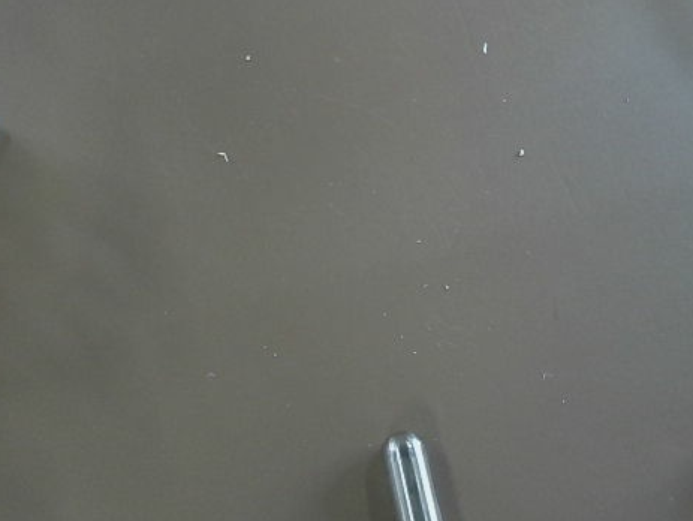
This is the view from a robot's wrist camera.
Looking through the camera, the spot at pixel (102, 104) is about 0.398 metres away.
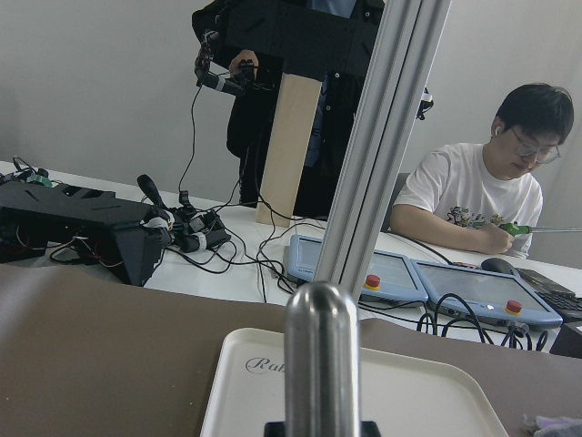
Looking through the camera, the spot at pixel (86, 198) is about 0.750 metres away.
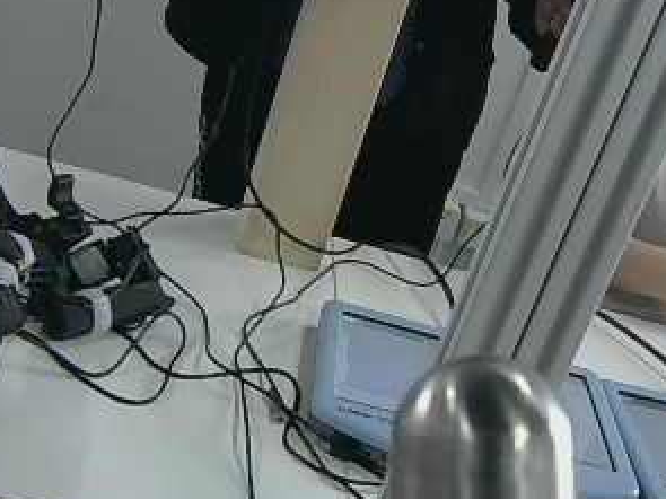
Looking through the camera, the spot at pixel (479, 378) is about 0.114 metres away.
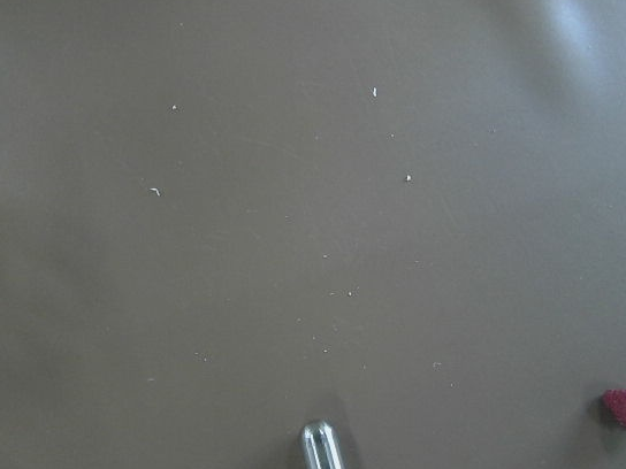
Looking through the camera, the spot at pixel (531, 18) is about 0.440 metres away.
